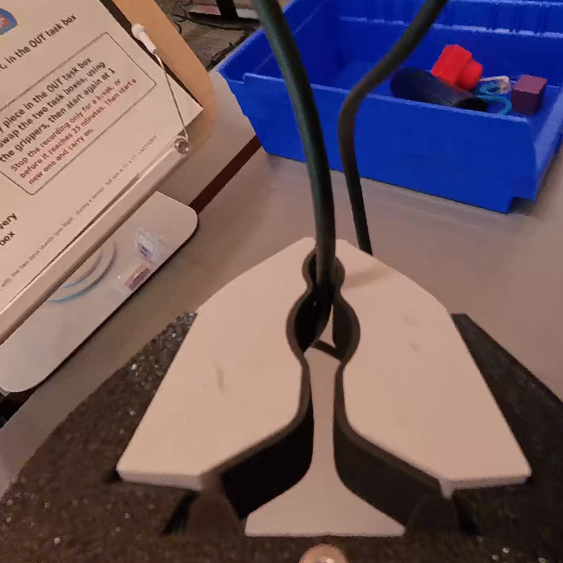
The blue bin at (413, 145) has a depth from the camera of 13.3in.
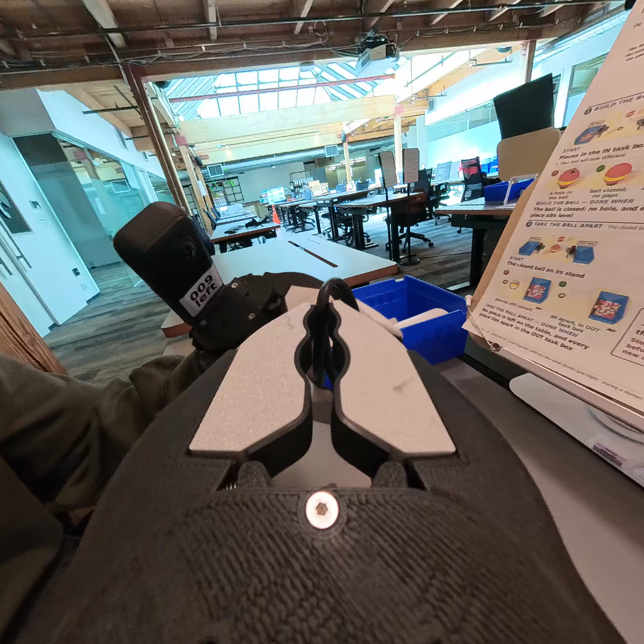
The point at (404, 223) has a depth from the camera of 139.8in.
